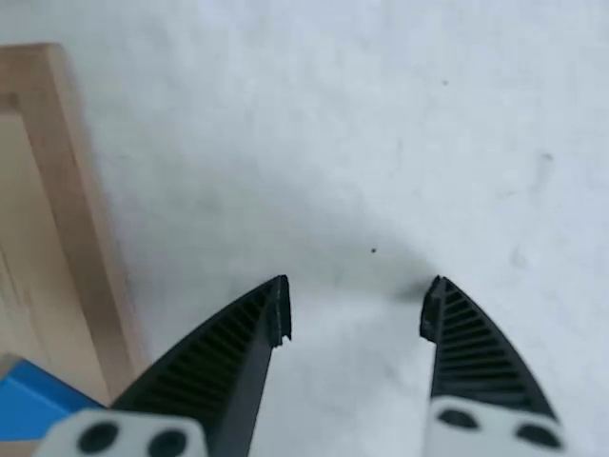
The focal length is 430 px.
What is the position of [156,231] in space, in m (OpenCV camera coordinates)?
(-0.044, 0.001, 0.119)

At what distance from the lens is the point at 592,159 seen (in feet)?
0.36

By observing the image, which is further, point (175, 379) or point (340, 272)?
point (340, 272)

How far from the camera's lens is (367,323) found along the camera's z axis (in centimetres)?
12.8

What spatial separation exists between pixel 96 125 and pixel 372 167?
0.07 metres

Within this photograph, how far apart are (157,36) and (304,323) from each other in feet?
0.28

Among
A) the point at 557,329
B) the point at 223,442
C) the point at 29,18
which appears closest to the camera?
the point at 223,442

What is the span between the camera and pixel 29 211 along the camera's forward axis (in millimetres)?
116

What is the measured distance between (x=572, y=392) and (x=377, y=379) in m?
0.06

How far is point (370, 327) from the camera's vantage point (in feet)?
0.42

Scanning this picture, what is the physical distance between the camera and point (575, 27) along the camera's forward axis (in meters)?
0.10

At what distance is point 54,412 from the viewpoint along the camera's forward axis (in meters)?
0.13

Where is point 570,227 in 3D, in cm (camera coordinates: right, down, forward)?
(7.0, 0.0, 11.8)

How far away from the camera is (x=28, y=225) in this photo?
11.7 cm

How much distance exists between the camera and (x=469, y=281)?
0.406 feet

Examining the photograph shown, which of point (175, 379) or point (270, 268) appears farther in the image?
point (270, 268)

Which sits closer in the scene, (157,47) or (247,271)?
(157,47)

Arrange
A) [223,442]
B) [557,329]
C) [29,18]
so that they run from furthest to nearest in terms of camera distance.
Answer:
[557,329]
[29,18]
[223,442]

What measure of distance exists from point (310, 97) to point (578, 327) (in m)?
0.10

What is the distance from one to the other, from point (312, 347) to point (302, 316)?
12mm

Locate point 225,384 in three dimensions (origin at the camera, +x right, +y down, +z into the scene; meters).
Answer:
(-0.018, 0.031, 0.087)

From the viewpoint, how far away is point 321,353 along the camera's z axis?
0.436 ft

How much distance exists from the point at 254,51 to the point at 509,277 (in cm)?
9.2
